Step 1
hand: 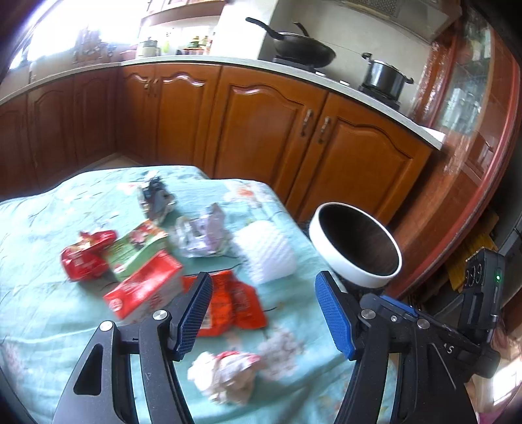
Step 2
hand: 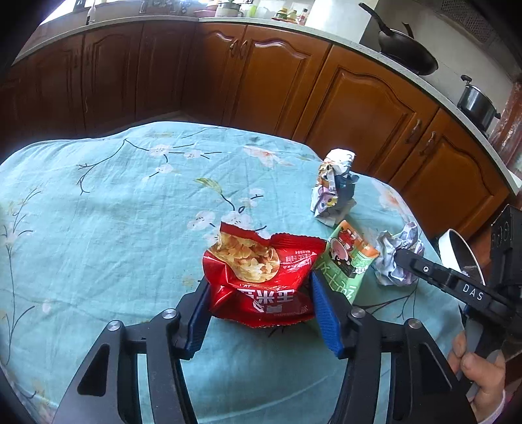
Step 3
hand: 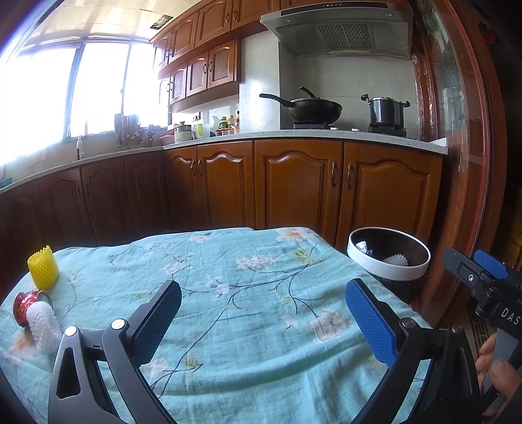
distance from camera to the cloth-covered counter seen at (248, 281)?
12 inches
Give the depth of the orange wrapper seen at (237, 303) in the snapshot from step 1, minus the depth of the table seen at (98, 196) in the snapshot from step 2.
2 inches
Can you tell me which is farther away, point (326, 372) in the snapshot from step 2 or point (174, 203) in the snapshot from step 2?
point (174, 203) in the snapshot from step 2
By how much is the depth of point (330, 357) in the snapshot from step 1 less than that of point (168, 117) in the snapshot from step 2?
37 inches
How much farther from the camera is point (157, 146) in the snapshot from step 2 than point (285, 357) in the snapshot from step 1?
2 inches
